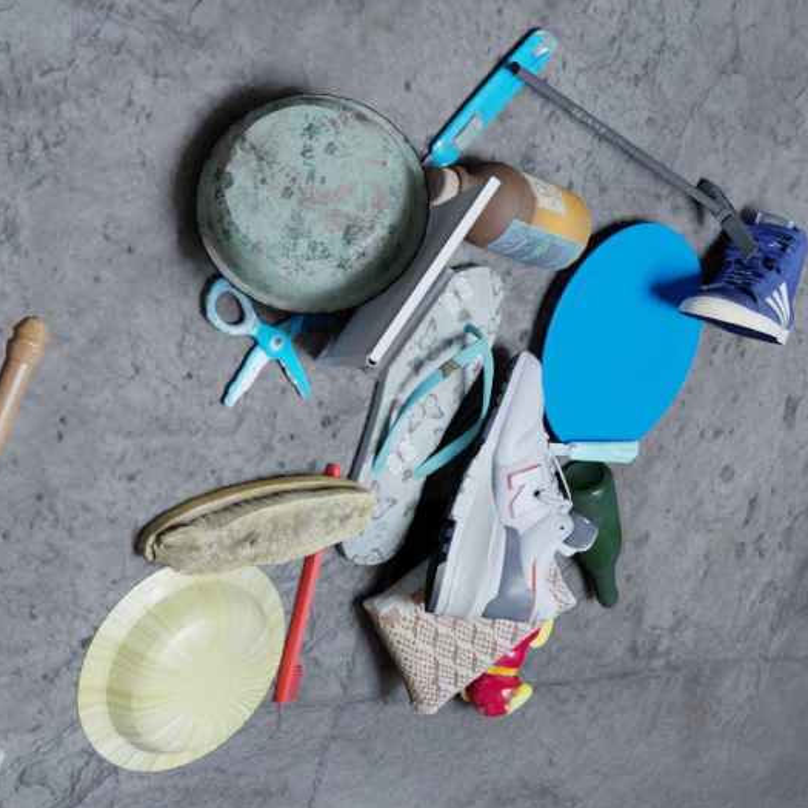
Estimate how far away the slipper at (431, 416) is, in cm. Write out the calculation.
Edge pixels: (485, 266), (346, 559)
Physical span across the line of sight ~ 26.6 cm
Apparent span = sqrt((485 - 346)**2 + (559 - 266)**2) = 324 px
Focal length ~ 1410 px
Distance = focal length * physical span / apparent span = 1410 * 26.6 / 324 = 115.8 cm
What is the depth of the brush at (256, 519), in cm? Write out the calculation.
Edge pixels: (138, 546), (376, 502)
Physical span across the line of sight ~ 18.5 cm
Apparent span = sqrt((376 - 138)**2 + (546 - 502)**2) = 242 px
Distance = focal length * physical span / apparent span = 1410 * 18.5 / 242 = 107.8 cm
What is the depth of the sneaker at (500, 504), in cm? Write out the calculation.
Edge pixels: (532, 354), (430, 612)
Physical span across the line of sight ~ 23.7 cm
Apparent span = sqrt((532 - 430)**2 + (612 - 354)**2) = 277 px
Distance = focal length * physical span / apparent span = 1410 * 23.7 / 277 = 120.6 cm
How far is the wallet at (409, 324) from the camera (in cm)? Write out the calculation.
Edge pixels: (454, 271), (368, 374)
Physical span across the line of sight ~ 10.1 cm
Apparent span = sqrt((454 - 368)**2 + (374 - 271)**2) = 134 px
Distance = focal length * physical span / apparent span = 1410 * 10.1 / 134 = 106.3 cm
